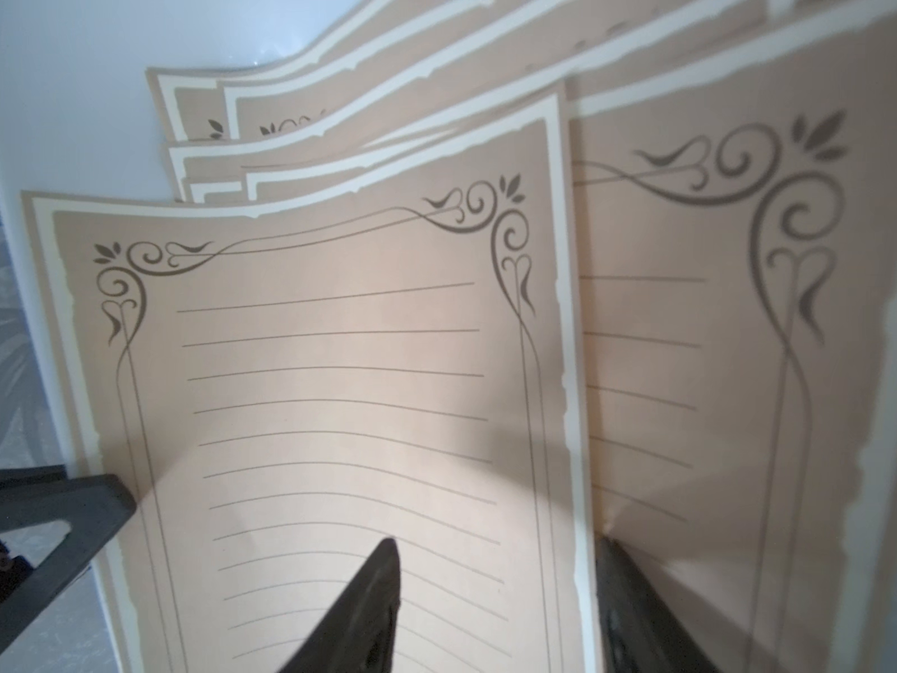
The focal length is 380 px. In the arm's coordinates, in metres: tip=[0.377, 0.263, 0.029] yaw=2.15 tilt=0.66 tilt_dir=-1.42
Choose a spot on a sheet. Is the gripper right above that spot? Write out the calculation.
Sheet: pixel (322, 384)
Where the gripper would land: (525, 524)
Gap right in the picture ~ -0.077 m
Gap up in the picture ~ 0.027 m
Picture right, in the arm's axes = (cos(yaw), sin(yaw)) = (cos(2.15), sin(2.15)) = (-0.547, 0.837)
Picture up, in the arm's axes = (-sin(yaw), cos(yaw)) = (-0.837, -0.547)
Move = gap right * picture right + gap up * picture up = -0.077 * (-0.547, 0.837) + 0.027 * (-0.837, -0.547) = (0.020, -0.079) m
Target = tip + move = (0.377, 0.263) + (0.020, -0.079) = (0.397, 0.184) m
Distance to move = sqrt(0.020**2 + (-0.079)**2) = 0.081 m
Lined up (within 0.02 m)? 0.081 >= 0.02, so no
